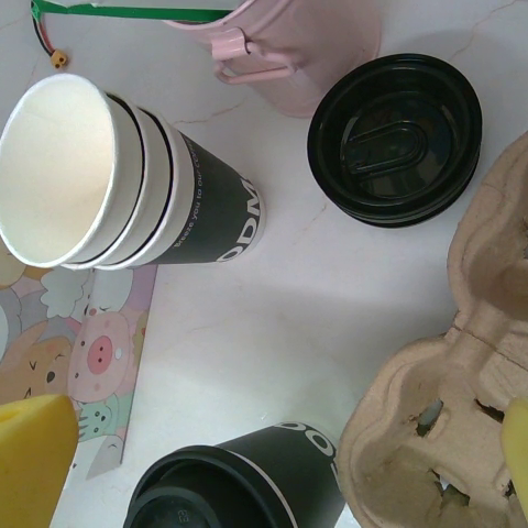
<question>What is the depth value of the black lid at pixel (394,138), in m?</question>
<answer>approx. 0.241 m</answer>
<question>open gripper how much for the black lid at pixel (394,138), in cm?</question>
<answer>approx. 8.8 cm</answer>
